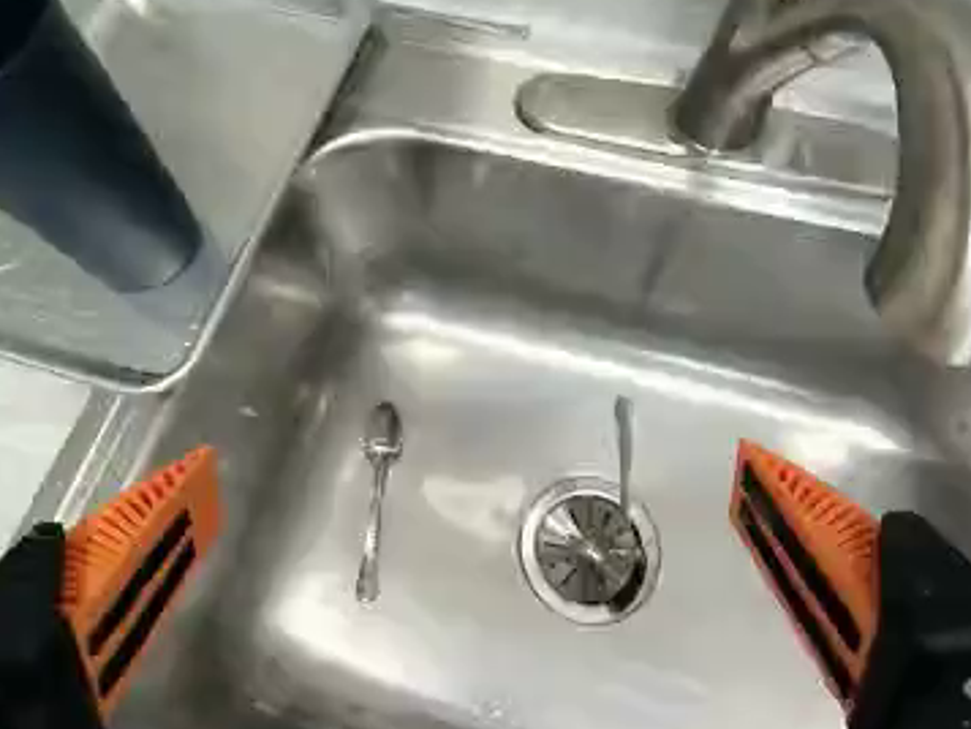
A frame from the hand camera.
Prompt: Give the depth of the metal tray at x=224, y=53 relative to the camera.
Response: 47.8cm.

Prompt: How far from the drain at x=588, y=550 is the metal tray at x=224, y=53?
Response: 48.2cm.

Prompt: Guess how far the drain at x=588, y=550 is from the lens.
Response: 53.8cm.

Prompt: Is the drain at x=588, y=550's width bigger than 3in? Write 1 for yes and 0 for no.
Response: 1

